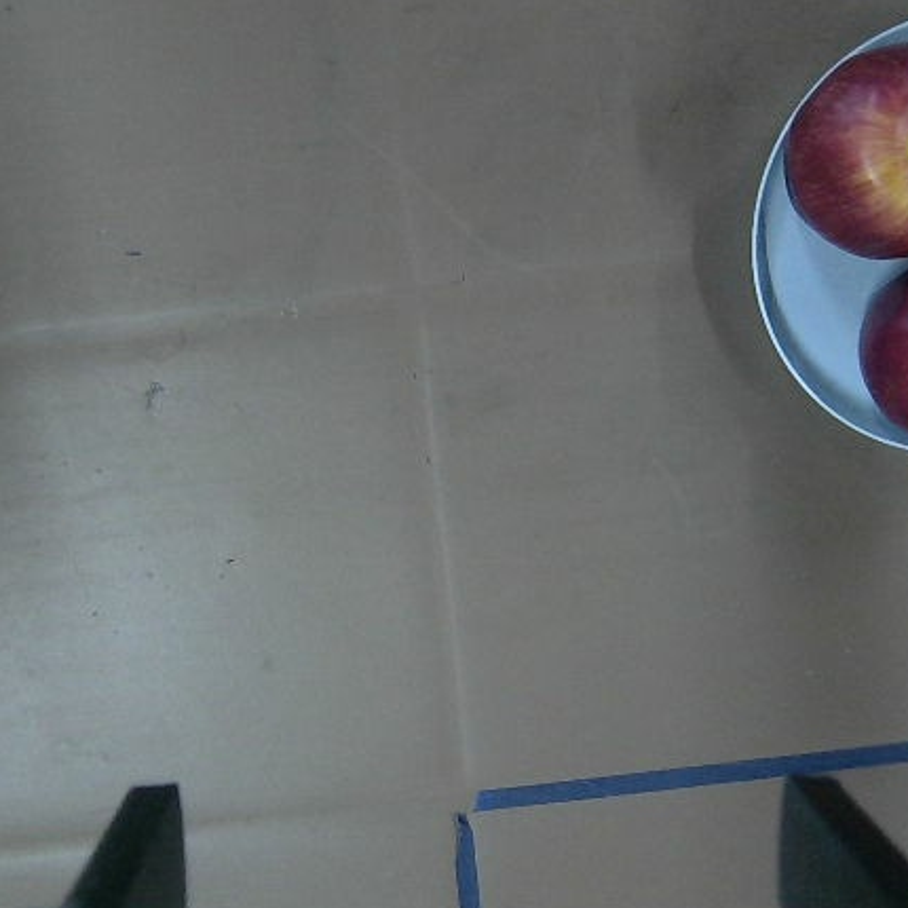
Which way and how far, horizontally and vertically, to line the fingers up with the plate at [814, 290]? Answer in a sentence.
For the TCP to aim directly at the plate, the required in-plane correction is 162 mm to the right and 100 mm up.

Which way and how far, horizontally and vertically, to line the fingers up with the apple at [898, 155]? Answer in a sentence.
For the TCP to aim directly at the apple at [898, 155], the required in-plane correction is 164 mm to the right and 144 mm up.

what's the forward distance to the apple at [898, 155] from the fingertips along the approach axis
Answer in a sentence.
Projected onto the approach axis, the distance from the fingertips to the apple at [898, 155] comes to 209 mm.

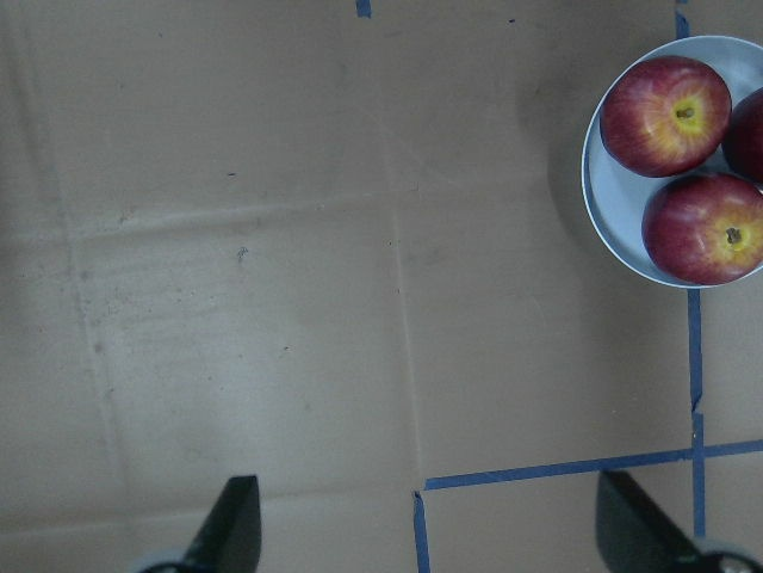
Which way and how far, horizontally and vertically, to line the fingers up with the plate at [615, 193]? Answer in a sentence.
For the TCP to aim directly at the plate, the required in-plane correction is 161 mm to the right and 102 mm up.

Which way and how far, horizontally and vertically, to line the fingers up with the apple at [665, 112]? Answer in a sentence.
For the TCP to aim directly at the apple at [665, 112], the required in-plane correction is 165 mm to the right and 148 mm up.

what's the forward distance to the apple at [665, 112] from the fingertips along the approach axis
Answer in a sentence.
Projected onto the approach axis, the distance from the fingertips to the apple at [665, 112] comes to 208 mm.

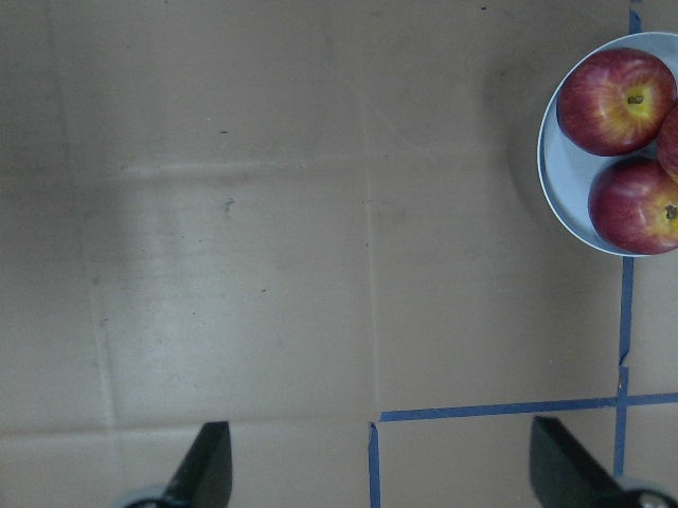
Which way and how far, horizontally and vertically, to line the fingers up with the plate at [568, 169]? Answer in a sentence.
For the TCP to aim directly at the plate, the required in-plane correction is 179 mm to the right and 103 mm up.

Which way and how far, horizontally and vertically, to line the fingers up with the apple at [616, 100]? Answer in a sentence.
For the TCP to aim directly at the apple at [616, 100], the required in-plane correction is 181 mm to the right and 148 mm up.

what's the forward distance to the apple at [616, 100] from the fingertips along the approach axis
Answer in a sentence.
Projected onto the approach axis, the distance from the fingertips to the apple at [616, 100] comes to 205 mm.

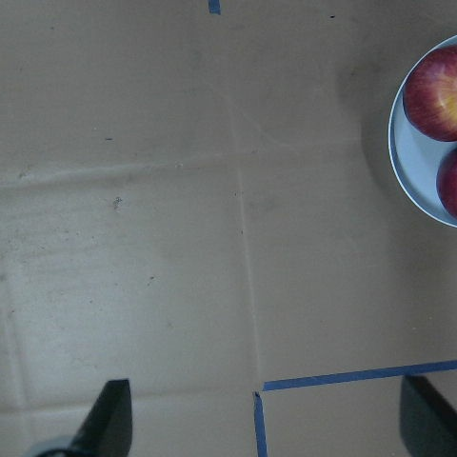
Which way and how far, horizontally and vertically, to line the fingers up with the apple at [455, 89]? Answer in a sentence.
For the TCP to aim directly at the apple at [455, 89], the required in-plane correction is 165 mm to the right and 148 mm up.

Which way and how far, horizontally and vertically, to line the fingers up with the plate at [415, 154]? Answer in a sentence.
For the TCP to aim directly at the plate, the required in-plane correction is 161 mm to the right and 102 mm up.

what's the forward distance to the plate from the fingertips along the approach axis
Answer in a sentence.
Projected onto the approach axis, the distance from the fingertips to the plate comes to 272 mm.

